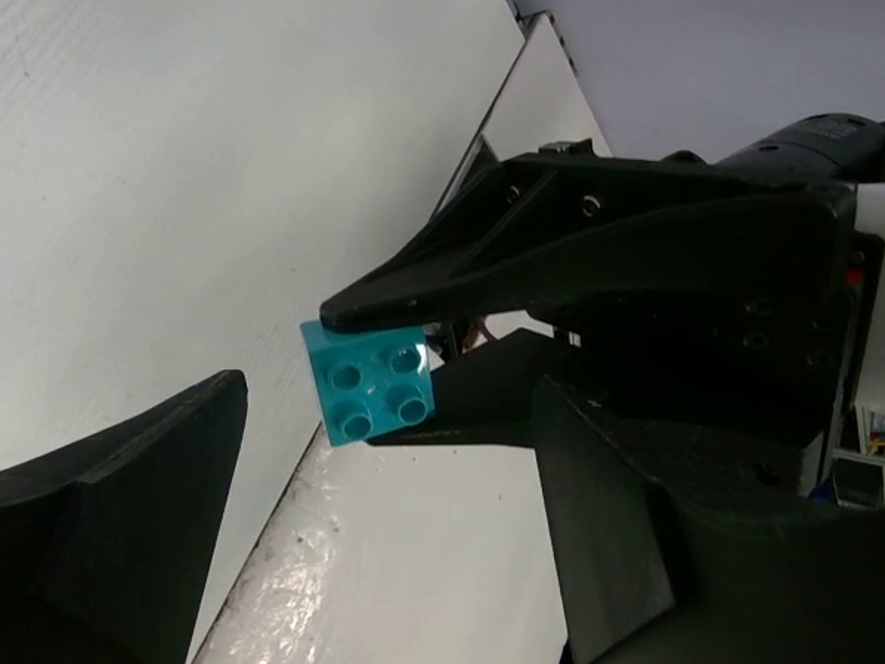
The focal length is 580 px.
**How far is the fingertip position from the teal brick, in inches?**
Measured from the fingertips, the teal brick is 0.3 inches away.

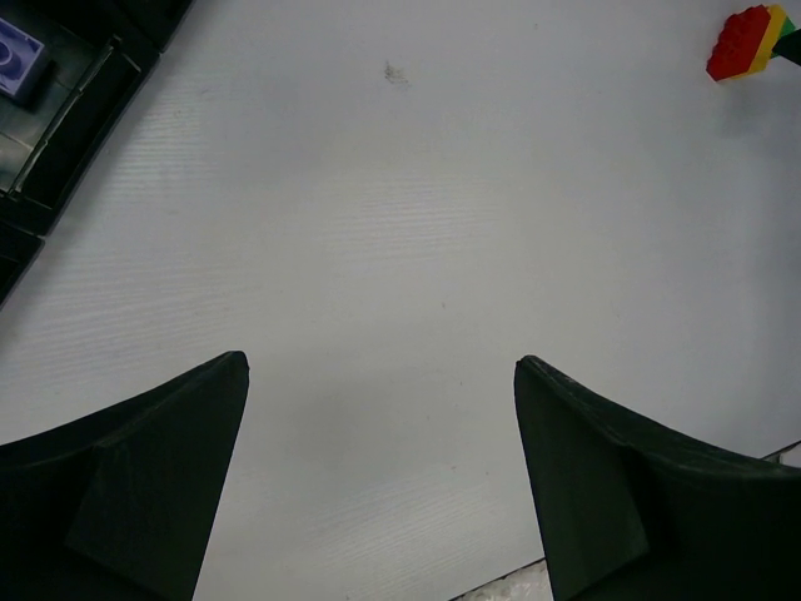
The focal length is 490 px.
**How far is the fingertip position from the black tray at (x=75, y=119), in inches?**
Measured from the fingertips, the black tray at (x=75, y=119) is 8.8 inches away.

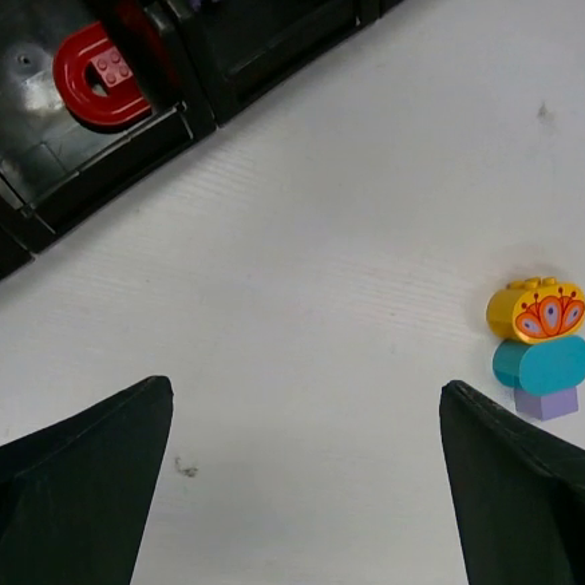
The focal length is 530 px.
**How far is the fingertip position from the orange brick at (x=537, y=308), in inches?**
Measured from the fingertips, the orange brick at (x=537, y=308) is 10.4 inches away.

